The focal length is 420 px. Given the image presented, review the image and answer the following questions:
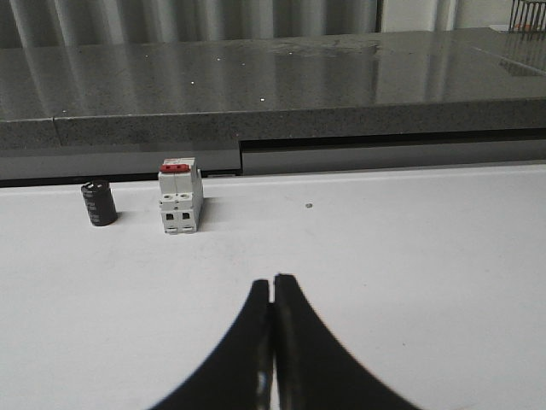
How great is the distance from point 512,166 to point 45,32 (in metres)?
1.103

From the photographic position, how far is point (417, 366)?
305 millimetres

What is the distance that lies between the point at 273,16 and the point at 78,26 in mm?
493

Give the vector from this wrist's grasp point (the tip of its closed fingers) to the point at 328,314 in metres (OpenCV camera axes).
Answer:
(0.045, 0.068, 0.234)

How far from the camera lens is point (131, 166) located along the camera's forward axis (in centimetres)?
58.2

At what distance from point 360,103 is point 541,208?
0.790 feet

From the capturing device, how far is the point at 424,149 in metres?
0.583

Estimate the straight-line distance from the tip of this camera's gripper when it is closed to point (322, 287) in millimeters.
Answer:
272

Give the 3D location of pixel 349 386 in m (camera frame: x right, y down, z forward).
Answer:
(0.012, 0.030, 0.066)

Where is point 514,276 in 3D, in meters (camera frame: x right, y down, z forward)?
(0.222, 0.074, 0.386)

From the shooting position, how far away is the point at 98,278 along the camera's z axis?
1.330ft

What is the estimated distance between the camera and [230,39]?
3.620 ft

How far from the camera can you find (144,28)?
1.094 metres

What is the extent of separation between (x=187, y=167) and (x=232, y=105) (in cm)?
13.8

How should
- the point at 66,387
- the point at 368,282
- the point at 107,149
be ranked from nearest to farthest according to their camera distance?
the point at 66,387, the point at 368,282, the point at 107,149

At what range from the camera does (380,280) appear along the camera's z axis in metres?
0.386

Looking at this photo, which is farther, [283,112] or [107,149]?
[107,149]

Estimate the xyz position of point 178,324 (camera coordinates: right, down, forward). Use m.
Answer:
(-0.076, 0.107, 0.350)

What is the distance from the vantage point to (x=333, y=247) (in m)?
0.434

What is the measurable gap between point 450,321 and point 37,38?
1159 mm

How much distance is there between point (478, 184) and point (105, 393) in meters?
0.478

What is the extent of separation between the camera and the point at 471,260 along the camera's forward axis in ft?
1.338

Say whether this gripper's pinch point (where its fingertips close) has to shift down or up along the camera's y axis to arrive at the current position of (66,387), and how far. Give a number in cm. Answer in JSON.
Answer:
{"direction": "down", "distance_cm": 10.4}

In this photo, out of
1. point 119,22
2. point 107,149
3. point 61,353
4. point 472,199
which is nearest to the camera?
point 61,353

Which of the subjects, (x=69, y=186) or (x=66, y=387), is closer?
(x=66, y=387)

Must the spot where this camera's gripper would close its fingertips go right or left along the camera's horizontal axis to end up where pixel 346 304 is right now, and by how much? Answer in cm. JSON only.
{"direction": "right", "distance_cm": 6.3}

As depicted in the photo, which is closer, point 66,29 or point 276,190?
point 276,190
